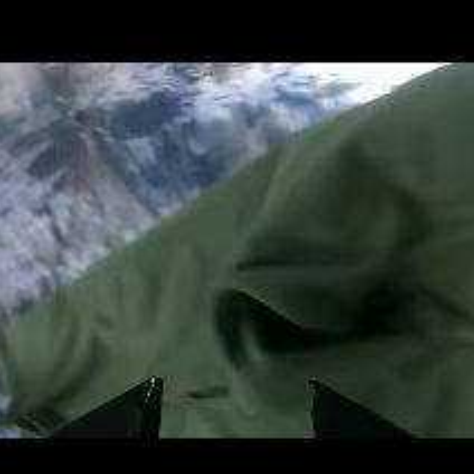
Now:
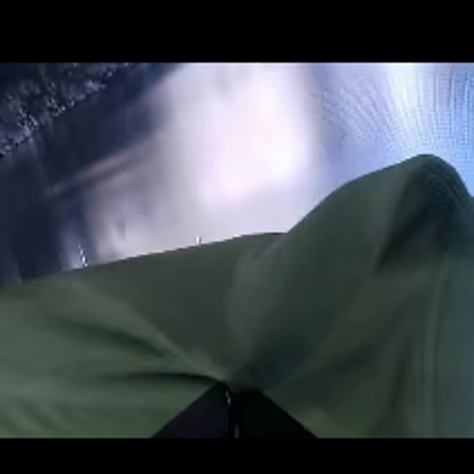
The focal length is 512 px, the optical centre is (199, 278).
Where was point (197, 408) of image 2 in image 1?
on the gripper
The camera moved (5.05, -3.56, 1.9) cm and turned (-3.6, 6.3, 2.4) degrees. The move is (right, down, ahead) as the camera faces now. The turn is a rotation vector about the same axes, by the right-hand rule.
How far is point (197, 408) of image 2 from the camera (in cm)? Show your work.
Match in image 1: it moves with the camera, so can't triangulate
Depth by eye ≈ 16.1 cm
